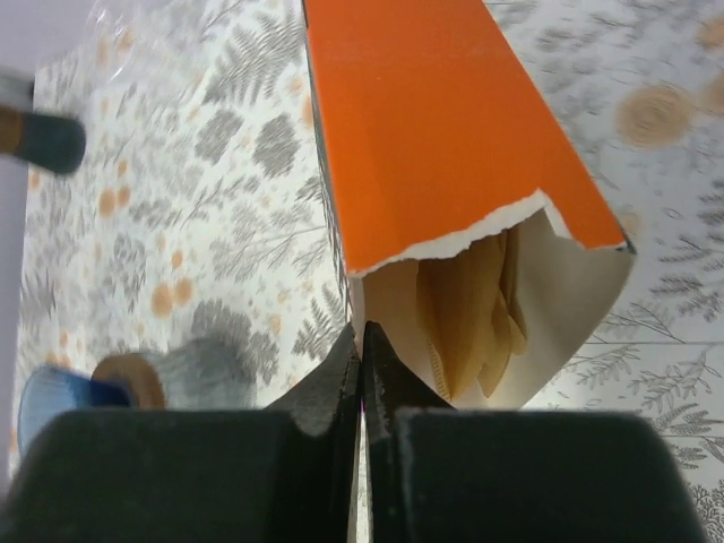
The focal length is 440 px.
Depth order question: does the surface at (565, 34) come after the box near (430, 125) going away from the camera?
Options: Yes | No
Yes
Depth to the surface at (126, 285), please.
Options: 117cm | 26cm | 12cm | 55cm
55cm
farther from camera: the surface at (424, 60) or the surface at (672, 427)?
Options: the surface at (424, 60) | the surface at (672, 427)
the surface at (672, 427)
